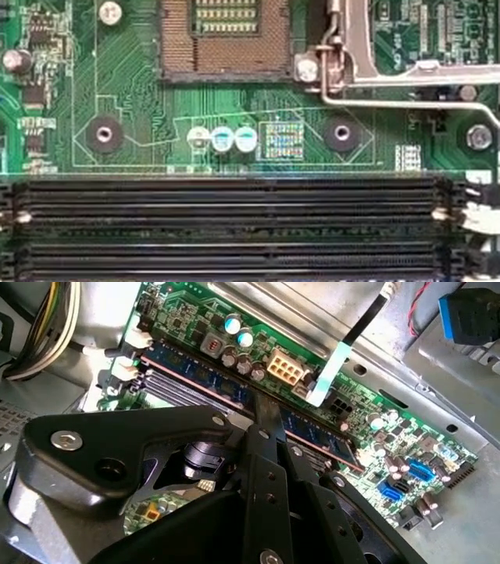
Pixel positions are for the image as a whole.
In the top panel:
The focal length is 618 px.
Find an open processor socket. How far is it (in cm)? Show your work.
Position in the image: (224, 11)
Endpoints: (161, 14), (288, 12)
Size in pixels = sqrt((288 - 161)^2 + (14 - 12)^2) = 127 px
Physical size ≈ 3.9 cm
Distance = focal length * physical size / size in pixels = 618 * 3.9 / 127 = 19.0 cm
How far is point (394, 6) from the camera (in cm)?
19.3
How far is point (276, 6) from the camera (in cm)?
19.2
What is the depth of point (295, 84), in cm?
19.4
